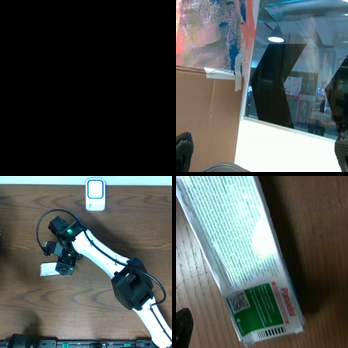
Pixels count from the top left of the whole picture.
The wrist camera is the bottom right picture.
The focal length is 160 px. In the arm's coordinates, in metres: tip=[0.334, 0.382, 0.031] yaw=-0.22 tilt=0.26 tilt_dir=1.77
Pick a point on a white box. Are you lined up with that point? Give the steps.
White box: at (240, 248)
Where the gripper would land: (269, 304)
Error right in the image: about -0.019 m
Error up in the image: about 0.042 m
Image right, in the arm's axes = (cos(yaw), sin(yaw)) = (cos(-0.22), sin(-0.22)) = (0.976, -0.218)
Image up, in the arm's axes = (-sin(yaw), cos(yaw)) = (0.218, 0.976)
Move = error right * image right + error up * image up = -0.019 * (0.976, -0.218) + 0.042 * (0.218, 0.976) = (-0.009, 0.045) m
Target = tip + move = (0.334, 0.382) + (-0.009, 0.045) = (0.325, 0.427) m
Length of the move = sqrt((-0.009)^2 + 0.045^2) = 0.046 m
Lined up (within 0.02 m)? 0.046 >= 0.02, so no
